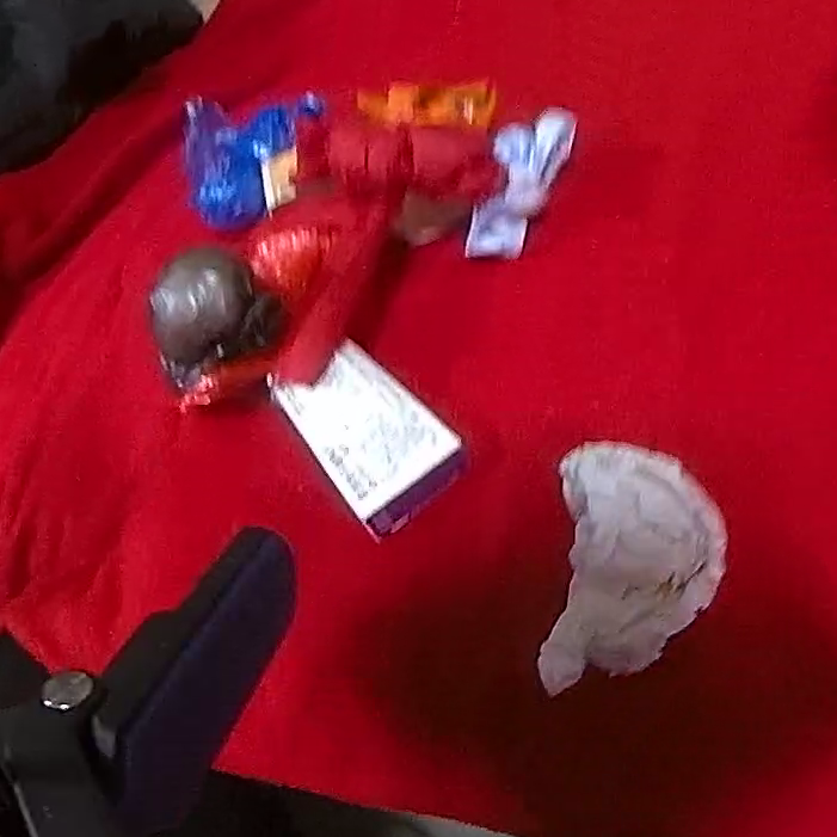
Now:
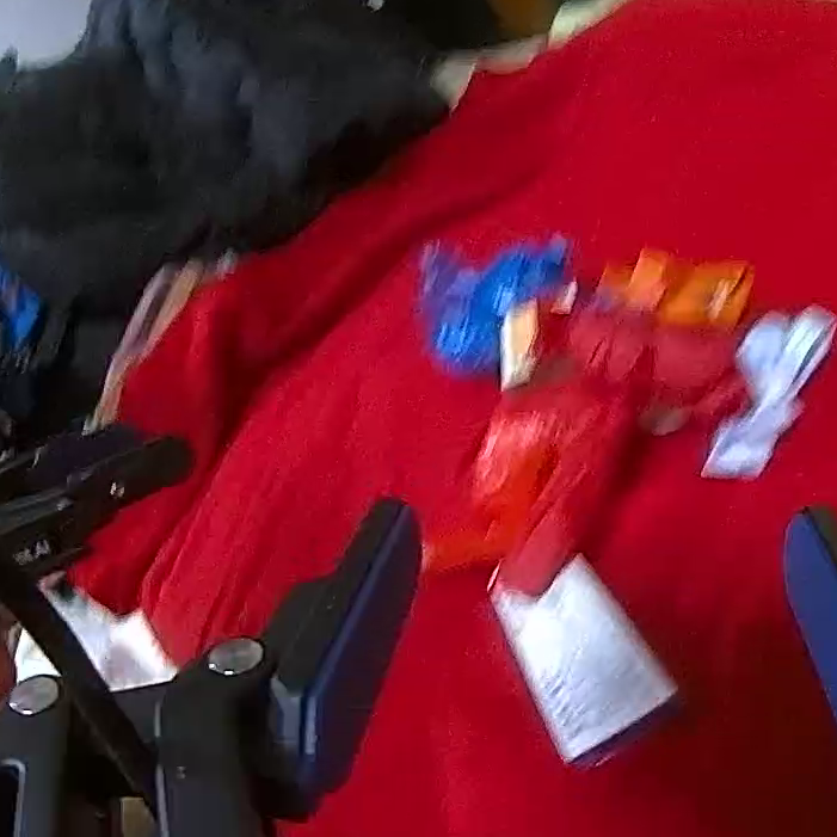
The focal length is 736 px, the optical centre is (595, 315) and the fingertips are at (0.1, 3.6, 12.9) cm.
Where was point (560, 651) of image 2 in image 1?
[341, 425]
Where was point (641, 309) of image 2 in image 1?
[395, 123]
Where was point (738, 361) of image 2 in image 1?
[489, 147]
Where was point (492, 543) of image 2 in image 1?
[266, 358]
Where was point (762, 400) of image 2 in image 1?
[514, 179]
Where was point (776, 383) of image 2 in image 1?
[527, 168]
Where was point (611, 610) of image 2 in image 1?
[388, 383]
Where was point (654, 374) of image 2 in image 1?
[410, 164]
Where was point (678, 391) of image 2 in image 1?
[434, 182]
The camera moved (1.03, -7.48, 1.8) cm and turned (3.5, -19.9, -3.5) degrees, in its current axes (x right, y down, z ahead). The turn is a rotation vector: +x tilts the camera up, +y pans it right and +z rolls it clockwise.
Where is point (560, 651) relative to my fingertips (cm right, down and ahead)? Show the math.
Same point in image 1: (341, 425)
Lens distortion: too large to triangulate
Depth ≈ 26.3 cm
Right of the camera ≈ -1.3 cm
Down from the camera ≈ 12.9 cm
Offset = (right, down, depth) − fingertips = (-1.3, 12.9, 26.3) − (0.1, 3.6, 12.9) = (-1.4, 9.3, 13.4) cm
Between the fingers? no
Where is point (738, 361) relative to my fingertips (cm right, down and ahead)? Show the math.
Same point in image 1: (489, 147)
Lens distortion: small
With the camera's turn undone = (489, 147) rotated by (-3.5, 19.9, 3.5) degrees = (756, 194)
Disparity in y = 194 − 361 = -167 px
Pixels from centre = 194 − 315 = -121 px
Depth = (focal length × move down − pixels from centre × move ahead) ÷ disparity = (736 × (-7.48) − (-121) × 1.8) ÷ (-167) = (-5505.28 − (-217.8)) ÷ (-167) = -5287.48 ÷ (-167) = 31.7 cm
Right of the camera = (x − centre x) × depth ÷ focal length = (738 − 595) × 31.7 ÷ 736 = 6.2 cm
Down from the camera = (y − centre y) × depth ÷ focal length = (361 − 315) × 31.7 ÷ 736 = 2.0 cm
Offset = (right, down, depth) − fingertips = (6.2, 2.0, 31.7) − (0.1, 3.6, 12.9) = (6.1, -1.6, 18.8) cm
Between the fingers? no
